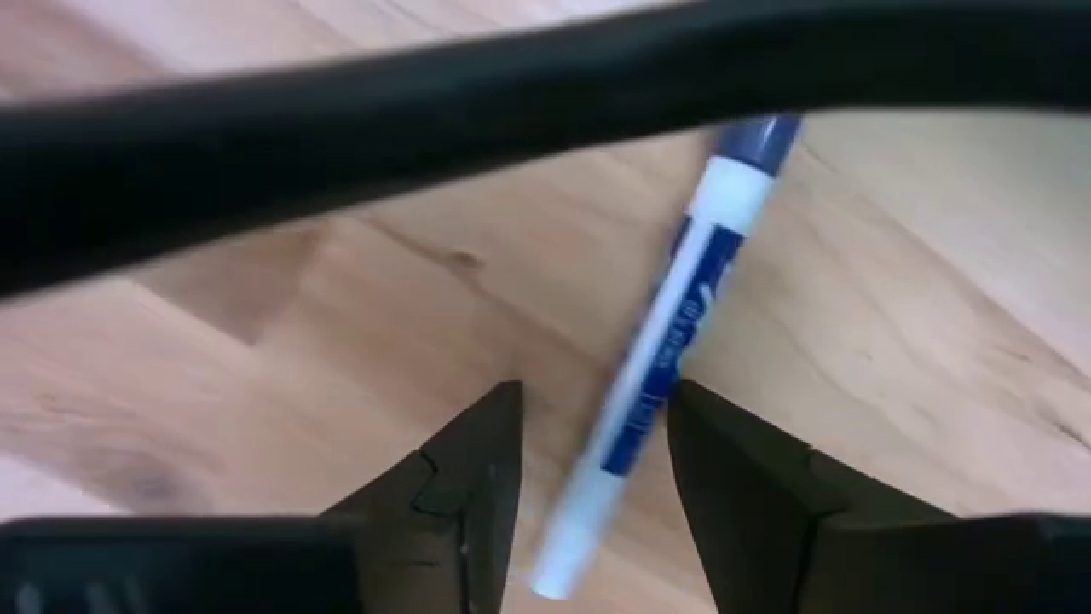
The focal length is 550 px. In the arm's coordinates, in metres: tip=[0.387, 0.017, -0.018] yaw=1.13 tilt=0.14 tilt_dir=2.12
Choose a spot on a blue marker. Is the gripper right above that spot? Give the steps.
Blue marker: at (756, 142)
Going straight down, the gripper lands at: (600, 408)
Offset right in the picture ≈ 0.023 m
Offset up in the picture ≈ 0.050 m
Picture right, in the arm's axes = (cos(yaw), sin(yaw)) = (cos(1.13), sin(1.13)) = (0.427, 0.904)
Picture up, in the arm's axes = (-sin(yaw), cos(yaw)) = (-0.904, 0.427)
Move = offset right × picture right + offset up × picture up = 0.023 × (0.427, 0.904) + 0.050 × (-0.904, 0.427) = (-0.035, 0.042) m
Target = tip + move = (0.387, 0.017) + (-0.035, 0.042) = (0.352, 0.059) m
Length of the move = √((-0.035)² + 0.042²) = 0.055 m
Lined up (within 0.02 m)? 0.055 ≥ 0.02, so no
